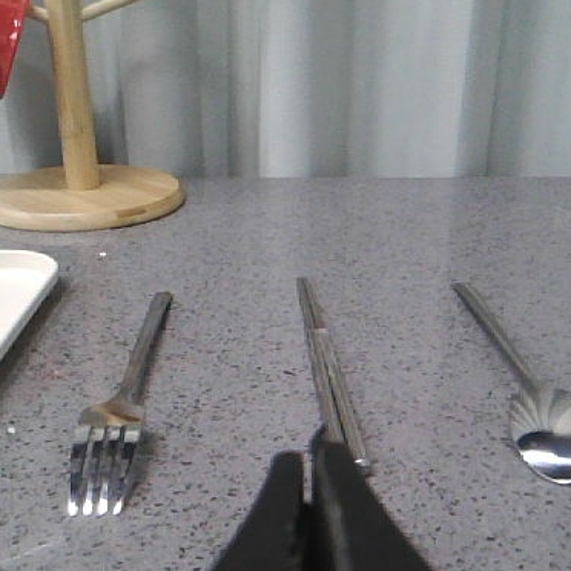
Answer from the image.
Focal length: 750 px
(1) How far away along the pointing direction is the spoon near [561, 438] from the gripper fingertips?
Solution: Approx. 15.8 centimetres.
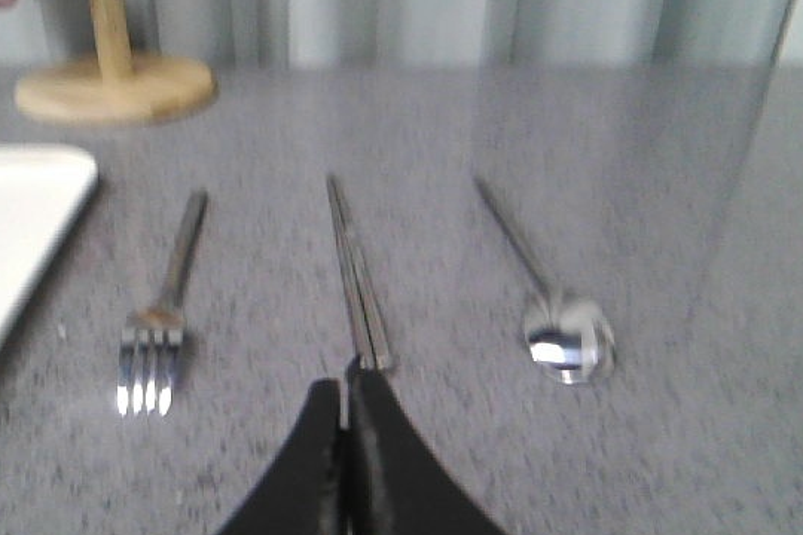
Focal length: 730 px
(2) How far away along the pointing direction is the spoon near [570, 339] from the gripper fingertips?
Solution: Approx. 17.6 centimetres.
